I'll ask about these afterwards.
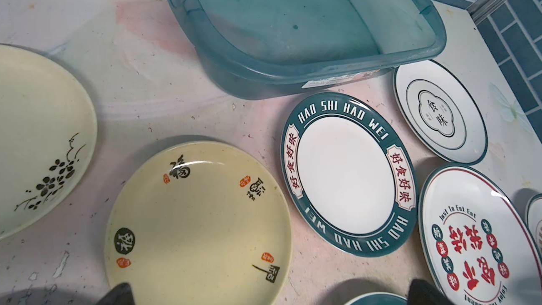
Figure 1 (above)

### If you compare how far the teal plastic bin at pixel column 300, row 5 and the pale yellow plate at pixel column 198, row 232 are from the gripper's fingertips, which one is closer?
The pale yellow plate

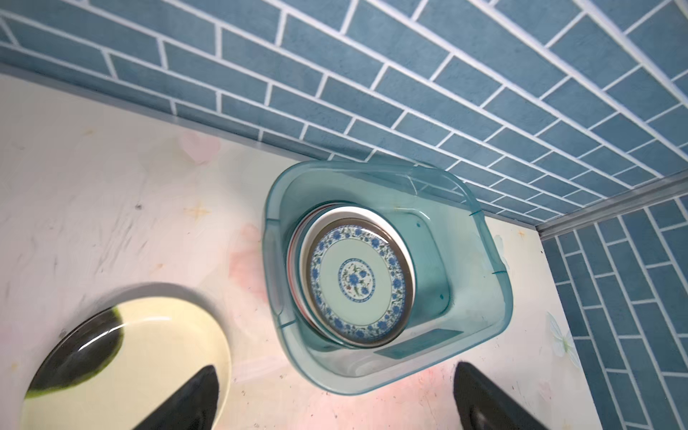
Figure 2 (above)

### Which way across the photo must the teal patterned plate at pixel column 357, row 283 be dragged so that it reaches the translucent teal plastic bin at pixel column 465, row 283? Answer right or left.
Right

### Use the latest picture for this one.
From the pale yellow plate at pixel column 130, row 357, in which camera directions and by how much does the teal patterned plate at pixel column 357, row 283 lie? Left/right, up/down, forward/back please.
Right by 23 cm, up by 5 cm and forward by 8 cm

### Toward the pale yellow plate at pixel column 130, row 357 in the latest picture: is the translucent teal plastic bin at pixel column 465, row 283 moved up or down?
Down

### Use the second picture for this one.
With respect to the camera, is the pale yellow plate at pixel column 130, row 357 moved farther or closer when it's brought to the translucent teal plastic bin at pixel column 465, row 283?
Farther

